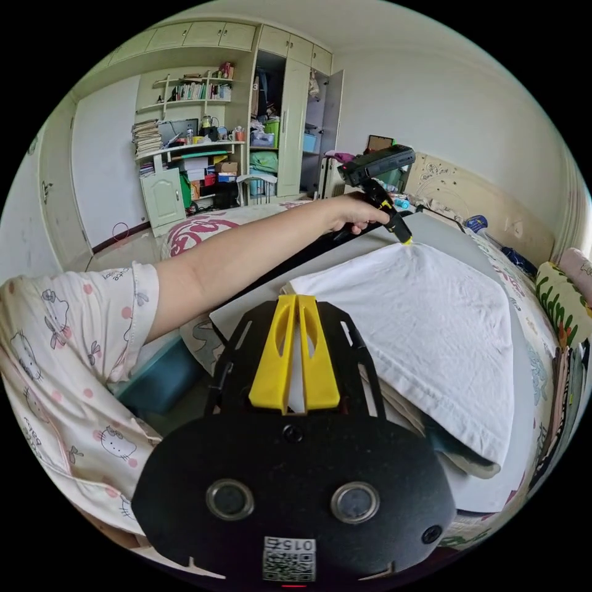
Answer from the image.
The actual distance between the surface at (158, 240) and the surface at (283, 184) is close to 1.86m.
Along the camera's viewing axis, the surface at (251, 150) is 1.74m out.
Between the surface at (232, 193) and the surface at (283, 184), the one closer to the camera is the surface at (232, 193).
The distance of the surface at (327, 181) from the surface at (232, 193) is about 1.27m.
